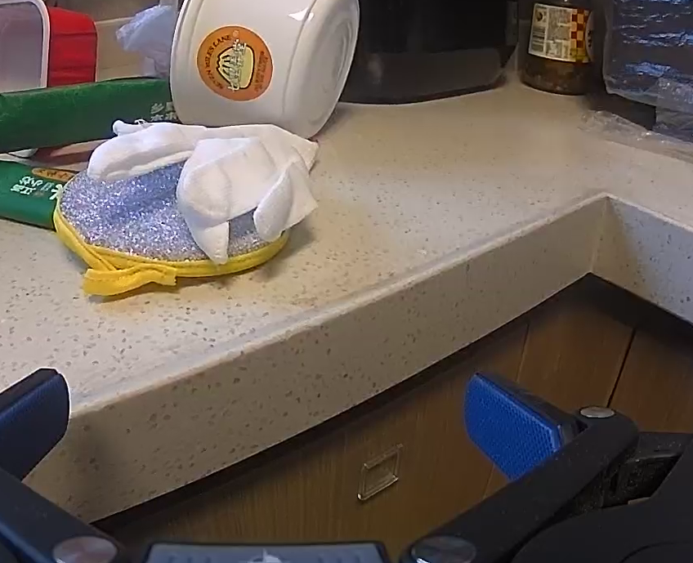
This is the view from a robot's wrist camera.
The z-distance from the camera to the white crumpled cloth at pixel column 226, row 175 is 9.6 inches.
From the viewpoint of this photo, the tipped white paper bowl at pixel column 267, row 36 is 13.2 inches away.
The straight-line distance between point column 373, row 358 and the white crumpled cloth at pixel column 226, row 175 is 3.8 inches.
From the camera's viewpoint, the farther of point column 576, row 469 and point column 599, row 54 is point column 599, row 54.
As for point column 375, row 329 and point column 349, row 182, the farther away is point column 349, row 182.
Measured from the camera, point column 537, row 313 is 14.5 inches away.
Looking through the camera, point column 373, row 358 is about 9.9 inches away.
